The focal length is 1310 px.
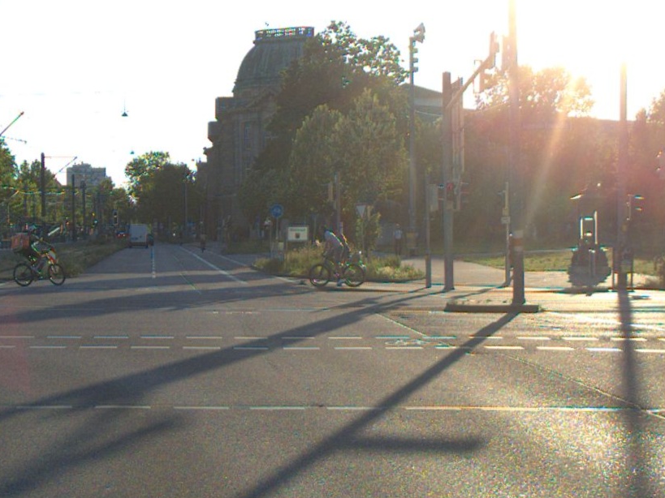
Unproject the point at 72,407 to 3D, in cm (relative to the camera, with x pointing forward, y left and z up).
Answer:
(1161, 233, -136)

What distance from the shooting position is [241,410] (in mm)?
11569

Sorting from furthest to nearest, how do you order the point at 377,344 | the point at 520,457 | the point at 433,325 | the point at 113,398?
1. the point at 433,325
2. the point at 377,344
3. the point at 113,398
4. the point at 520,457

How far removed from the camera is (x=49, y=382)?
1356 centimetres

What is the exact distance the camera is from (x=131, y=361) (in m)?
15.9

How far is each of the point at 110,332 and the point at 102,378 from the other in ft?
21.3

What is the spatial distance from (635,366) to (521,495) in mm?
8478

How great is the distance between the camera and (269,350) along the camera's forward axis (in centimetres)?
1762

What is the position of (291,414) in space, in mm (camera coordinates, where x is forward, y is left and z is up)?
(11453, 361, -1380)

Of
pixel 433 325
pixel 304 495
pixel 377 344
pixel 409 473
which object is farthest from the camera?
pixel 433 325

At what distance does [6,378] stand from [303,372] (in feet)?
11.0

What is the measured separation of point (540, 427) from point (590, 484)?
2.63 m

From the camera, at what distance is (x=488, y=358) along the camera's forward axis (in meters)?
16.7

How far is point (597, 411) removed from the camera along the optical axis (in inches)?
473

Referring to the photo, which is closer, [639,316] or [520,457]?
[520,457]

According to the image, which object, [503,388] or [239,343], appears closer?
[503,388]

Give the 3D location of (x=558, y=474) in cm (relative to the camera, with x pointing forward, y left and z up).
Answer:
(892, -149, -142)

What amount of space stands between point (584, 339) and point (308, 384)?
7486 millimetres

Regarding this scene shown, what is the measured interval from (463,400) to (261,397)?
1921 millimetres

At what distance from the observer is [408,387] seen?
13.6 metres

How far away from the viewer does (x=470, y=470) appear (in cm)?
892

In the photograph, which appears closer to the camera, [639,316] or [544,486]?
[544,486]

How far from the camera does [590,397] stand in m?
13.0
